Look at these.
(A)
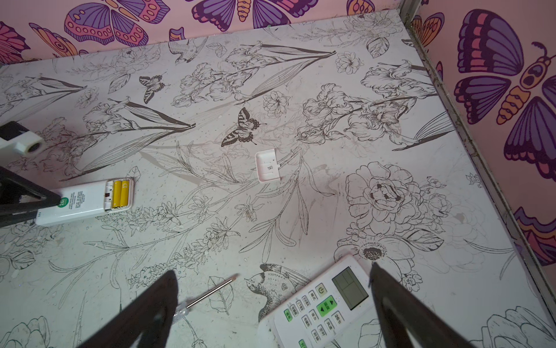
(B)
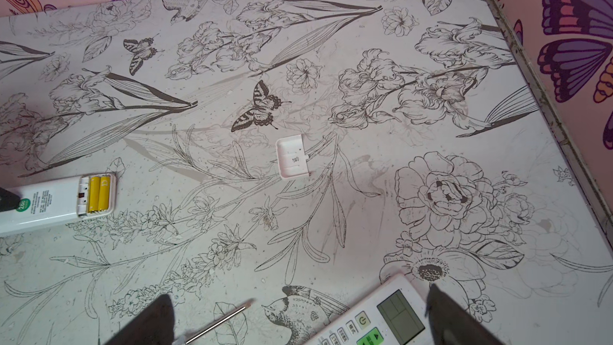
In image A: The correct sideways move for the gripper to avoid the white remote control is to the right.
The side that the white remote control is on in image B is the left.
